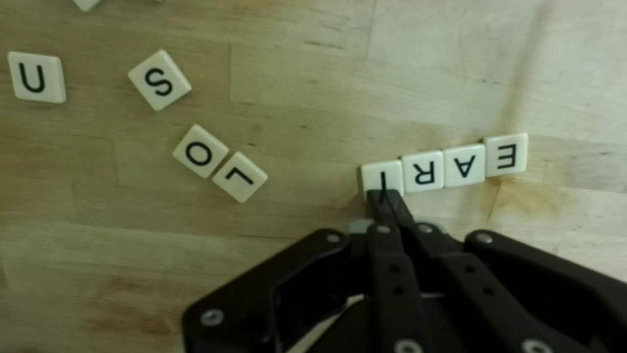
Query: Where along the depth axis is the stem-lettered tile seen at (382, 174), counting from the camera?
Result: Relative to the camera, the stem-lettered tile seen at (382, 174) sits at a depth of 168 millimetres.
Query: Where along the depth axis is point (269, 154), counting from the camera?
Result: Relative to the camera, point (269, 154) sits at a depth of 165 millimetres.
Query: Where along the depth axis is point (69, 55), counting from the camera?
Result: Relative to the camera, point (69, 55) sits at a depth of 147 millimetres.
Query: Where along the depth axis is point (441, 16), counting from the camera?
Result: Relative to the camera, point (441, 16) sits at a depth of 143 millimetres.
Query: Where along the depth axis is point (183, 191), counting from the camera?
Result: Relative to the camera, point (183, 191) sits at a depth of 172 millimetres.
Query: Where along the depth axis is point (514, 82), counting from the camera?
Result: Relative to the camera, point (514, 82) sits at a depth of 153 millimetres.
